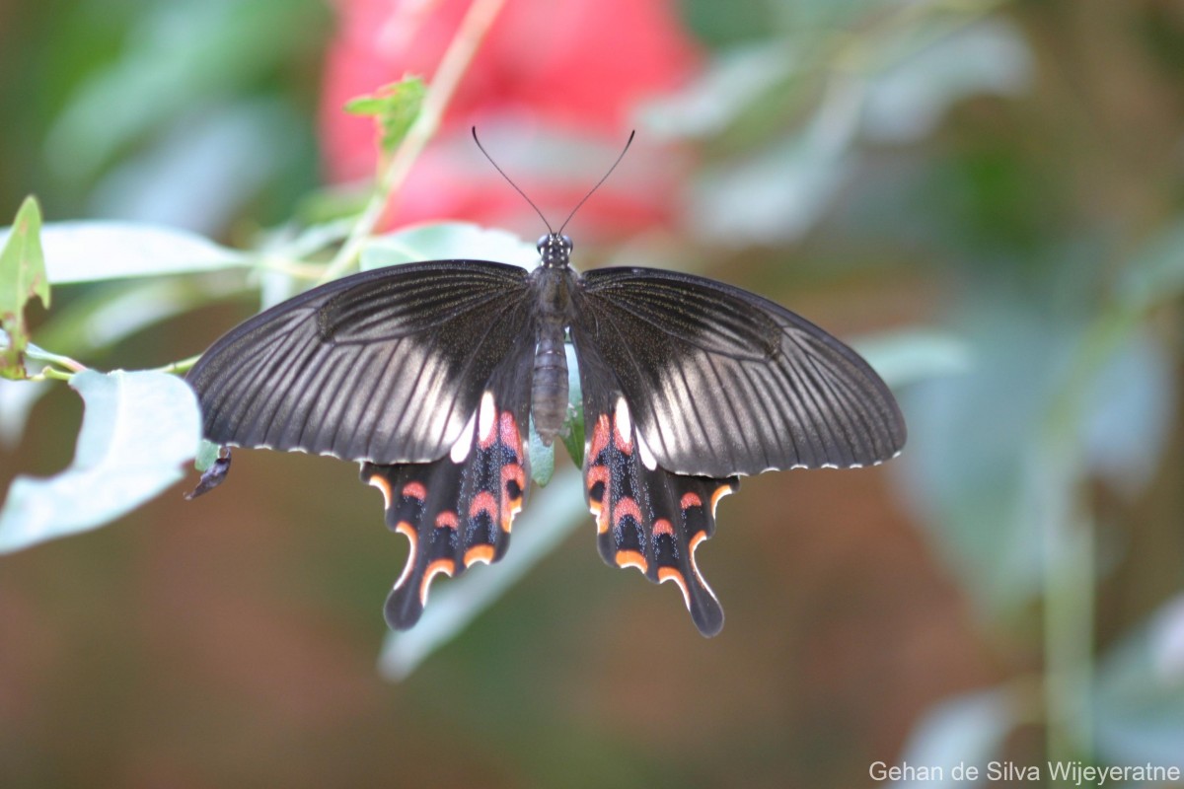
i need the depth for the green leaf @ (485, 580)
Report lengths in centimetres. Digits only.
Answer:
25.3
